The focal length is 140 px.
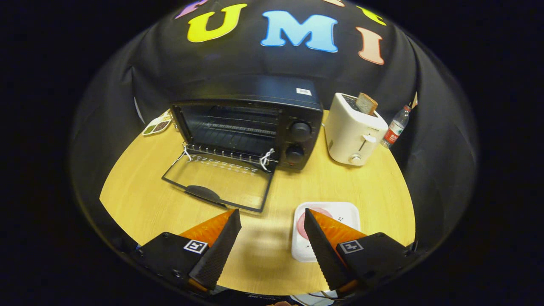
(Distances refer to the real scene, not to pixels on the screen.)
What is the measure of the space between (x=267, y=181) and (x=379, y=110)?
2.574ft

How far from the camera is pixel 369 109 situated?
0.286 metres

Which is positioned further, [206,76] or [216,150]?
[206,76]

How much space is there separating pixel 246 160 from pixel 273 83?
0.710ft

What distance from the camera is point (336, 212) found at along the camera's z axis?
0.256 m

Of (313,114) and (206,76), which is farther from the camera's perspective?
(206,76)

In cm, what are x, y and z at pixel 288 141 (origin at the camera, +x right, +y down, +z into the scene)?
(2.5, -3.1, 26.8)

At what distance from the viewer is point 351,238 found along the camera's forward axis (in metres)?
0.072

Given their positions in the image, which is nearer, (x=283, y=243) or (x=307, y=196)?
(x=283, y=243)

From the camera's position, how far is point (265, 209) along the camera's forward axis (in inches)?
10.25

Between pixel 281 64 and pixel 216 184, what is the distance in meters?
0.602

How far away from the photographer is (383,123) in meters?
0.263

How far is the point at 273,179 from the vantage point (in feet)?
1.051

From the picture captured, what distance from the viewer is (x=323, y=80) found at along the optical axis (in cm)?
52.5

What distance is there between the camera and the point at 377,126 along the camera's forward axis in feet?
0.845

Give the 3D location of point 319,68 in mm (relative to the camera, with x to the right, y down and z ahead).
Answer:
(200, -458, 481)

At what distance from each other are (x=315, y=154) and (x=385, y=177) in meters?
0.271
